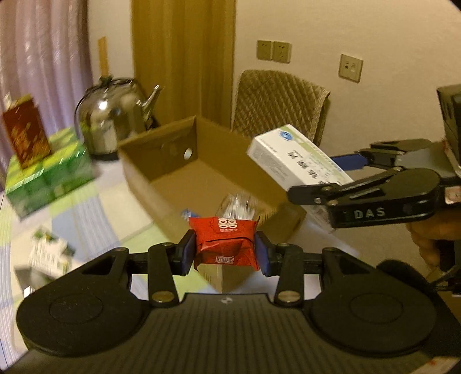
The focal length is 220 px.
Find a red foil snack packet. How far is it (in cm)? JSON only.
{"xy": [224, 240], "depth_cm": 14.0}
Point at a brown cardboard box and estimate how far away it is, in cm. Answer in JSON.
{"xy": [168, 183], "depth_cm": 49.4}
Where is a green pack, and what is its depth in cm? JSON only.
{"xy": [55, 170], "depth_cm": 39.4}
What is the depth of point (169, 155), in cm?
49.7
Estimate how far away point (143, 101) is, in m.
0.57
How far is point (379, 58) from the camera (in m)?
0.49
